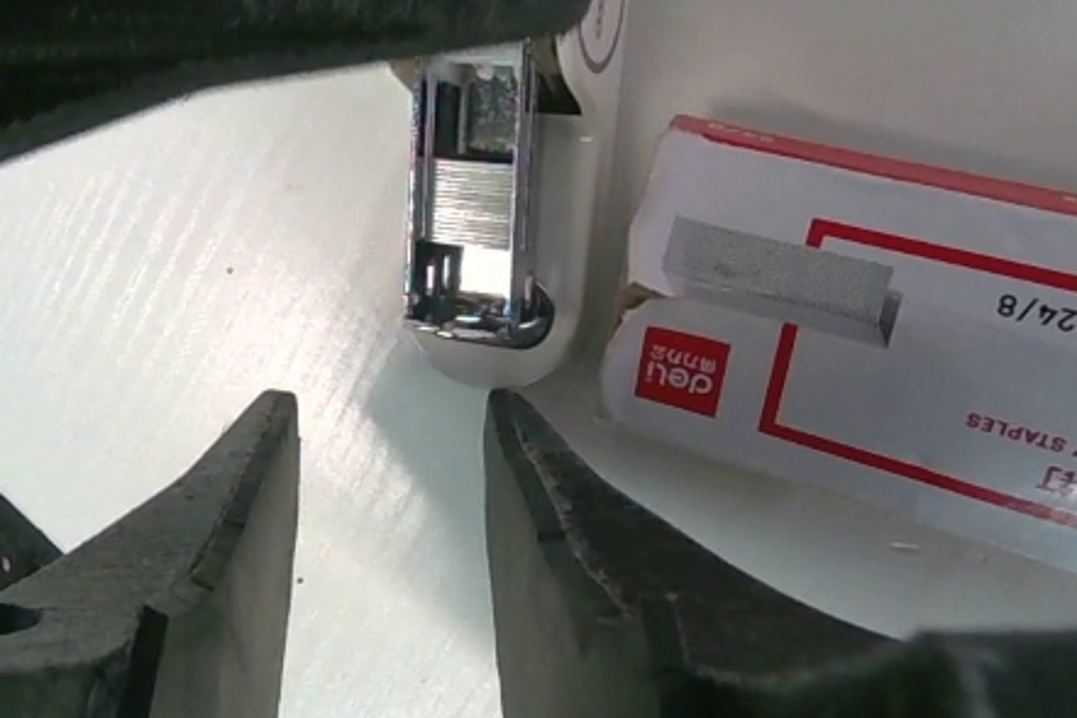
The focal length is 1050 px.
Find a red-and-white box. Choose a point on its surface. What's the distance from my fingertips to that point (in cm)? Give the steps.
Where the fingertips would meet: pixel (391, 412), depth ≈ 14.9 cm
Red-and-white box: pixel (1017, 357), depth ≈ 10.7 cm
Ahead = object depth - fingertip depth = 10.7 - 14.9 = -4.2 cm
Right of the fingertips ≈ 6.5 cm
Down from the fingertips ≈ -1.0 cm
Total distance = √(ahead² + right² + down²) = √((-4.2)² + 6.5² + (-1.0)²) = 7.8 cm
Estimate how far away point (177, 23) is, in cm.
6.9
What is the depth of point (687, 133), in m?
0.123
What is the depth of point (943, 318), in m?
0.110
